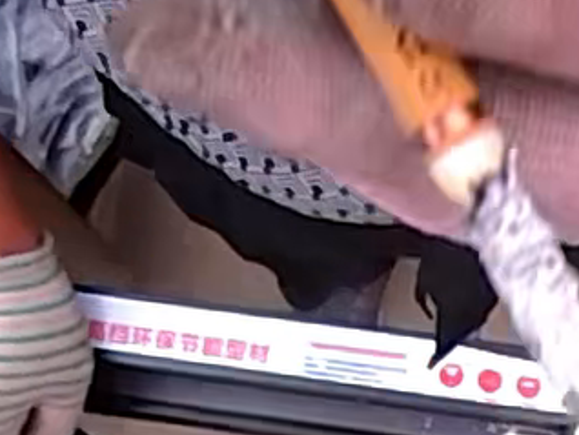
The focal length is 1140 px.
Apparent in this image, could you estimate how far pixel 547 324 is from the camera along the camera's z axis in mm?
105

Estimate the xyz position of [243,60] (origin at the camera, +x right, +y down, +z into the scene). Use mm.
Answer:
(-4, -15, 107)

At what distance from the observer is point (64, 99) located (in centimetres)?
111.3

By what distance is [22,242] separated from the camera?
1.876ft

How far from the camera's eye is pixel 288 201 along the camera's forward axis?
47.1 cm

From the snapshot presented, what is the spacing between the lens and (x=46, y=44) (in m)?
1.12

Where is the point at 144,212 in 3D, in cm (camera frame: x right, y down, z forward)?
(-16.2, -0.8, 133.0)

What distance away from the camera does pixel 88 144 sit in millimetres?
1127

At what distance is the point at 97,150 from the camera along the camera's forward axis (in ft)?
3.71

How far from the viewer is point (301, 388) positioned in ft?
2.14

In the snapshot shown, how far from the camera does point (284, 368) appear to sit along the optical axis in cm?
60.8
